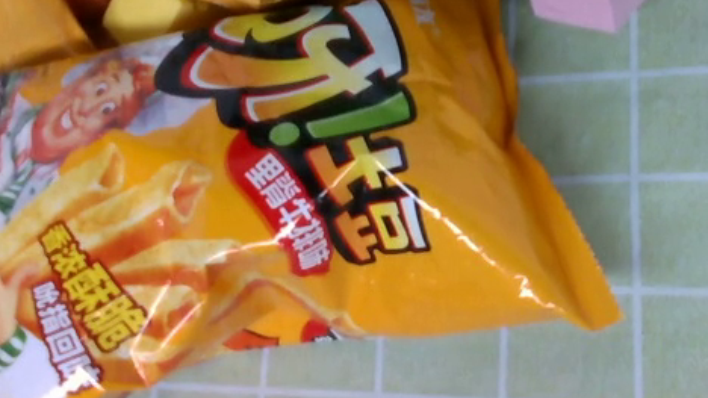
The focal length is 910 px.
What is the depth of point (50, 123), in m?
0.311
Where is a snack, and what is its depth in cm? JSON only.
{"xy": [301, 174], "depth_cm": 28.2}
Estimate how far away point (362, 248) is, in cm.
29.2
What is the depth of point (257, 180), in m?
0.283
